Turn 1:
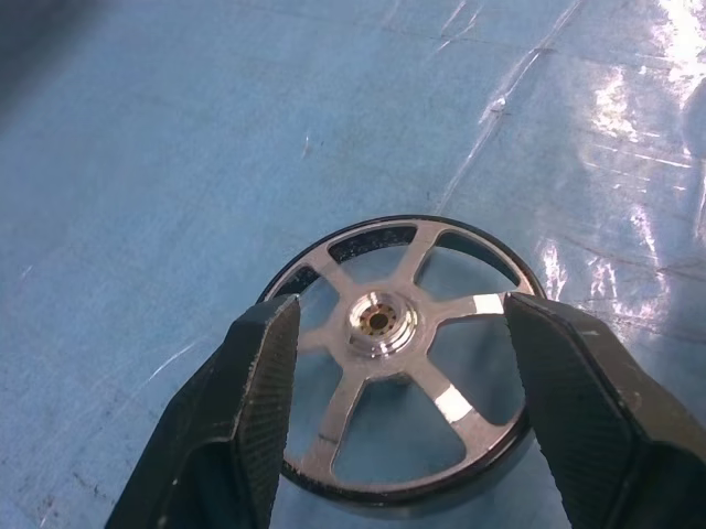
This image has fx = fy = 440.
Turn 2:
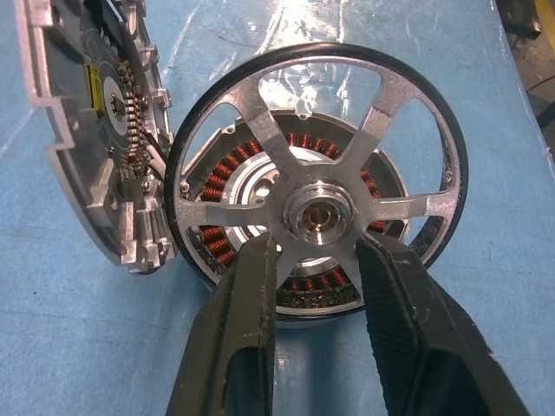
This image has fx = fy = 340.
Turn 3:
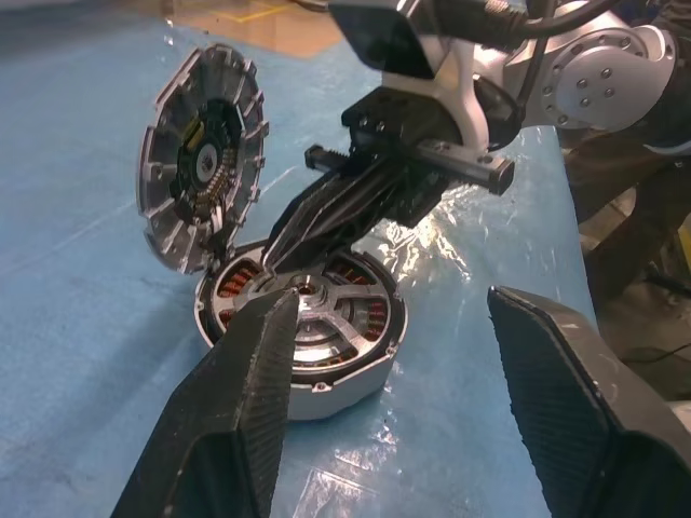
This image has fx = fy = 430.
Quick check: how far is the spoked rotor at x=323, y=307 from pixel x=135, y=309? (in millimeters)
about 99 mm
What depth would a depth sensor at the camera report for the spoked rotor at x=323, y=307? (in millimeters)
about 184 mm
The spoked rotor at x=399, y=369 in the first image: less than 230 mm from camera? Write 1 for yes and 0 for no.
1
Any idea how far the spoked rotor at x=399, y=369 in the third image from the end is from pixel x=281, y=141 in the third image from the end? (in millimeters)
about 118 mm
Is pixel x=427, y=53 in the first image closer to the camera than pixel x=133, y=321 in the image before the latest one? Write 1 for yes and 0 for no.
0
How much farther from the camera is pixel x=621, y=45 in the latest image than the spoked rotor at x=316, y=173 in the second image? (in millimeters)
122 mm
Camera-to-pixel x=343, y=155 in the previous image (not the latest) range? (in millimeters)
about 90 mm
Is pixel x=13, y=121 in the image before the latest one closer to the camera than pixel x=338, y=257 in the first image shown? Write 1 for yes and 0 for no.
0
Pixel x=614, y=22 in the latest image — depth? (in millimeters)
about 214 mm
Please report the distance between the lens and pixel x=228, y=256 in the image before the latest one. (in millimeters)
about 118 mm
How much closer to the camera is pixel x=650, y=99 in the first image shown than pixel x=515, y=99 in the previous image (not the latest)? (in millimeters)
62 mm
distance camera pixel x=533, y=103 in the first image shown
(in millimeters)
about 167 mm
